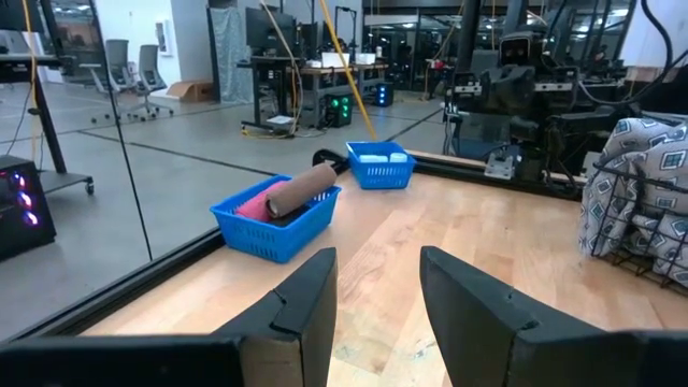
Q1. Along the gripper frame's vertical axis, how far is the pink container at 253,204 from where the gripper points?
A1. down by 10.9 cm

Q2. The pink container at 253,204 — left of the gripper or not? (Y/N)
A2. Y

